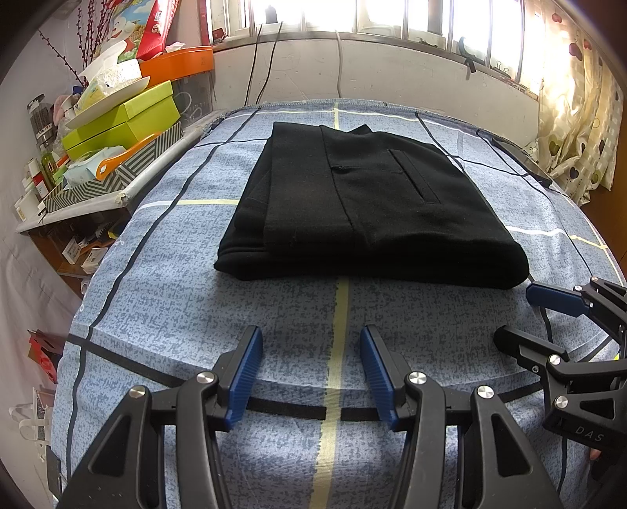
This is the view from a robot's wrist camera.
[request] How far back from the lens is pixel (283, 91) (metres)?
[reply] roughly 0.542 m
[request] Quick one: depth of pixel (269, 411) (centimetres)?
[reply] roughly 9.6 cm
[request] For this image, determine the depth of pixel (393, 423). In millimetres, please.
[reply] roughly 61 mm
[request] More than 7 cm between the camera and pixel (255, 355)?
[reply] yes
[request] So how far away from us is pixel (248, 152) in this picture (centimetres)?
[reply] roughly 26.4 cm
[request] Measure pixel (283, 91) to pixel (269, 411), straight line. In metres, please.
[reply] roughly 0.722 m
